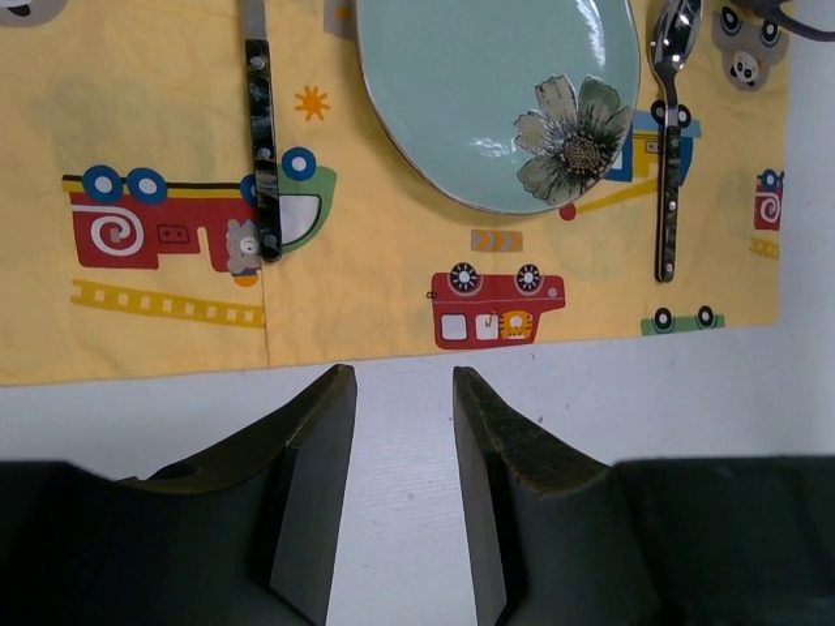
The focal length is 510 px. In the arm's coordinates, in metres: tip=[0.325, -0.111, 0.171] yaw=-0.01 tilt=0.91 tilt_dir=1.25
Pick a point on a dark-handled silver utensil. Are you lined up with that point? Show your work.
Dark-handled silver utensil: at (258, 78)
Spot straight below the gripper: (312, 338)
Offset right in the picture ≈ -0.029 m
Offset up in the picture ≈ 0.139 m
Picture right, in the arm's axes = (cos(yaw), sin(yaw)) = (cos(-0.01), sin(-0.01)) = (1.000, -0.010)
Picture up, in the arm's axes = (-sin(yaw), cos(yaw)) = (0.010, 1.000)
Move = offset right × picture right + offset up × picture up = -0.029 × (1.000, -0.010) + 0.139 × (0.010, 1.000) = (-0.028, 0.139) m
New position = tip + move = (0.325, -0.111) + (-0.028, 0.139) = (0.297, 0.028) m
Length of the move = √((-0.028)² + 0.139²) = 0.142 m
Lined up (within 0.02 m)? 0.142 ≥ 0.02, so no
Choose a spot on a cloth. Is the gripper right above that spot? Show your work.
Cloth: at (135, 277)
Spot straight below the gripper: (312, 338)
Offset right in the picture ≈ -0.090 m
Offset up in the picture ≈ 0.034 m
Picture right, in the arm's axes = (cos(yaw), sin(yaw)) = (cos(-0.01), sin(-0.01)) = (1.000, -0.010)
Picture up, in the arm's axes = (-sin(yaw), cos(yaw)) = (0.010, 1.000)
Move = offset right × picture right + offset up × picture up = -0.090 × (1.000, -0.010) + 0.034 × (0.010, 1.000) = (-0.090, 0.035) m
New position = tip + move = (0.325, -0.111) + (-0.090, 0.035) = (0.235, -0.076) m
Length of the move = √((-0.090)² + 0.035²) = 0.097 m
Lined up (within 0.02 m)? 0.097 ≥ 0.02, so no
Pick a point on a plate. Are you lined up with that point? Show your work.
Plate: at (505, 98)
Spot straight below the gripper: (312, 338)
Offset right in the picture ≈ 0.122 m
Offset up in the picture ≈ 0.150 m
Picture right, in the arm's axes = (cos(yaw), sin(yaw)) = (cos(-0.01), sin(-0.01)) = (1.000, -0.010)
Picture up, in the arm's axes = (-sin(yaw), cos(yaw)) = (0.010, 1.000)
Move = offset right × picture right + offset up × picture up = 0.122 × (1.000, -0.010) + 0.150 × (0.010, 1.000) = (0.123, 0.149) m
New position = tip + move = (0.325, -0.111) + (0.123, 0.149) = (0.448, 0.038) m
Length of the move = √(0.123² + 0.149²) = 0.193 m
Lined up (within 0.02 m)? 0.193 ≥ 0.02, so no
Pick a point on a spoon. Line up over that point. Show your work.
Spoon: at (676, 29)
Spot straight below the gripper: (312, 338)
Offset right in the picture ≈ 0.252 m
Offset up in the picture ≈ 0.212 m
Picture right, in the arm's axes = (cos(yaw), sin(yaw)) = (cos(-0.01), sin(-0.01)) = (1.000, -0.010)
Picture up, in the arm's axes = (-sin(yaw), cos(yaw)) = (0.010, 1.000)
Move = offset right × picture right + offset up × picture up = 0.252 × (1.000, -0.010) + 0.212 × (0.010, 1.000) = (0.254, 0.209) m
New position = tip + move = (0.325, -0.111) + (0.254, 0.209) = (0.579, 0.098) m
Length of the move = √(0.254² + 0.209²) = 0.329 m
Already lined up (within 0.02 m)? 0.329 ≥ 0.02, so no
